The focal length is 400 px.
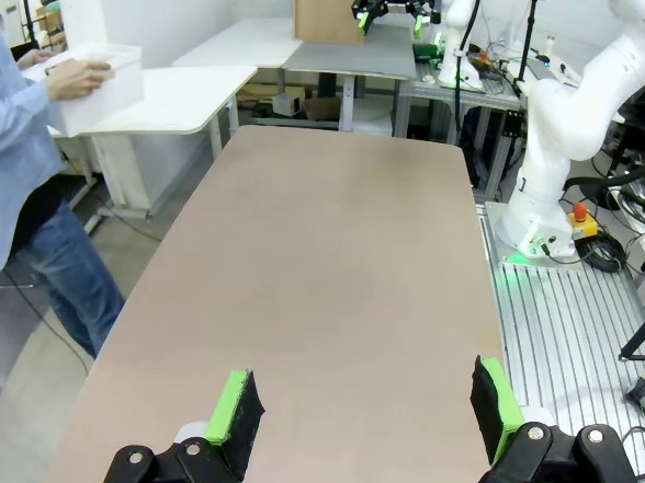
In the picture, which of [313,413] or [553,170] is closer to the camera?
[313,413]

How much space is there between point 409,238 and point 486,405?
24.63 inches

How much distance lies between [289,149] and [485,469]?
0.80 meters

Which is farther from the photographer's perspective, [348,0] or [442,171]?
[348,0]

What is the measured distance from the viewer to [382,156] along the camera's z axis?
0.94 m

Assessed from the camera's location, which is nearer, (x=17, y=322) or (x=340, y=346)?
(x=340, y=346)

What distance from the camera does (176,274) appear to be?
2.117ft

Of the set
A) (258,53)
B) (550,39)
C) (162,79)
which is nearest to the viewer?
(162,79)

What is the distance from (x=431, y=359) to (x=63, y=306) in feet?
3.65

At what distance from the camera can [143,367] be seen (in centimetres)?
50.9

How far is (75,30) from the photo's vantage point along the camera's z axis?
4.861ft

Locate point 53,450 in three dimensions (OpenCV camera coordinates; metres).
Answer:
(-1.033, 0.787, 1.117)

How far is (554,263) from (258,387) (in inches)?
29.46

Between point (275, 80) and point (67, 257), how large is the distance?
261.5 centimetres

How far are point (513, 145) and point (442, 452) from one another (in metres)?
2.08

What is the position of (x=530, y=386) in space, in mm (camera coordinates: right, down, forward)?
(384, 264, 632)

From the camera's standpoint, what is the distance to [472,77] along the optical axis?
178.9cm

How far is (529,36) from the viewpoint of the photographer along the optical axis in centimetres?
165.9

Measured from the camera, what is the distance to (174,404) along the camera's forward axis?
1.545 ft

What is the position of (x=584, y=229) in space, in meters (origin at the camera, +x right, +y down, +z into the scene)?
(0.680, -0.037, 0.883)

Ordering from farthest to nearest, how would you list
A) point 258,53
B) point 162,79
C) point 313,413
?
point 258,53
point 162,79
point 313,413

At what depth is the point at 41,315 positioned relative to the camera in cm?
159.9

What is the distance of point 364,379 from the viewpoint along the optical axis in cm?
50.9
